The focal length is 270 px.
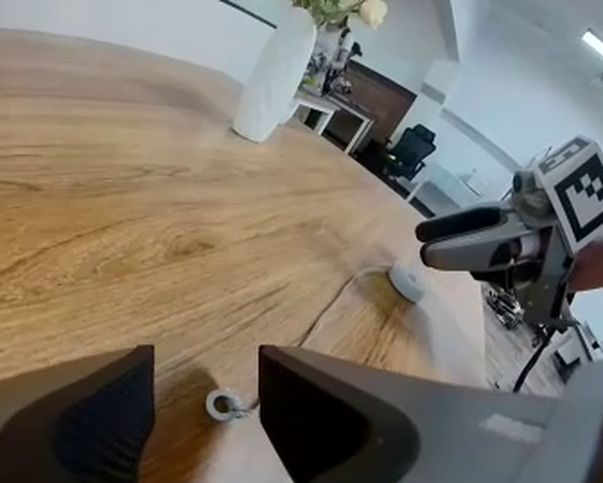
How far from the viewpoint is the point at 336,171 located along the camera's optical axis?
533 mm

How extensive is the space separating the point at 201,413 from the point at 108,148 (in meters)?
0.223

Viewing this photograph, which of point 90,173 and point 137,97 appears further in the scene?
point 137,97

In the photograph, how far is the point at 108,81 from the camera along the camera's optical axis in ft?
0.972

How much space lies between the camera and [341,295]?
0.776 ft

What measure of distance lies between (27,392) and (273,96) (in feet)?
1.351

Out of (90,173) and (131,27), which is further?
(131,27)

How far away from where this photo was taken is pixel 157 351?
11.0 cm

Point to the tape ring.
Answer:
(223,404)

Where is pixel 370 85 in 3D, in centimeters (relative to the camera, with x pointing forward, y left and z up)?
(427.7, -127.4, 252.3)

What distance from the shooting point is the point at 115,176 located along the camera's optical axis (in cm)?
17.1

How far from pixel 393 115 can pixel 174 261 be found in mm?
4873

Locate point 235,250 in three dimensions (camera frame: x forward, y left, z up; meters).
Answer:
(0.197, 0.047, -0.007)

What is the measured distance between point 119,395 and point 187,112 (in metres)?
0.398

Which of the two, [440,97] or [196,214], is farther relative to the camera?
[440,97]

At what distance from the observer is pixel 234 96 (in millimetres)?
607

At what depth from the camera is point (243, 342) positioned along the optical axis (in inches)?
5.71

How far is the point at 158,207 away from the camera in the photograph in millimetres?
178
